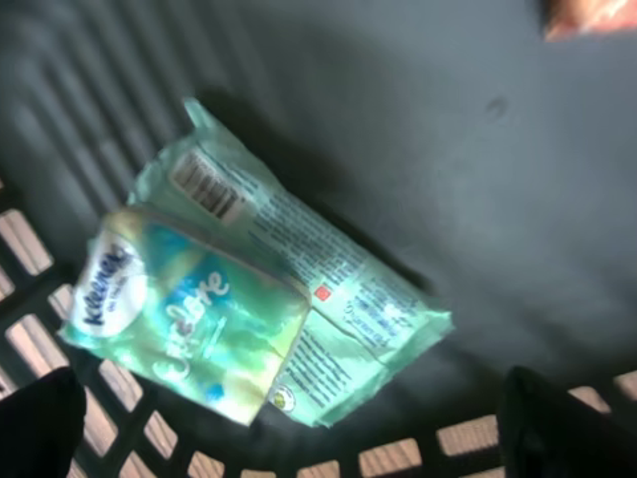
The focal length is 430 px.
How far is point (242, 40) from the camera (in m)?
0.16
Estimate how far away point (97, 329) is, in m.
0.14
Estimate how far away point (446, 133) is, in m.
0.16
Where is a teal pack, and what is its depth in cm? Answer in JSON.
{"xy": [373, 324], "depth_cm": 16.5}
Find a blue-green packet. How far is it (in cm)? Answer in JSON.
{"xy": [191, 311], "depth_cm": 13.6}
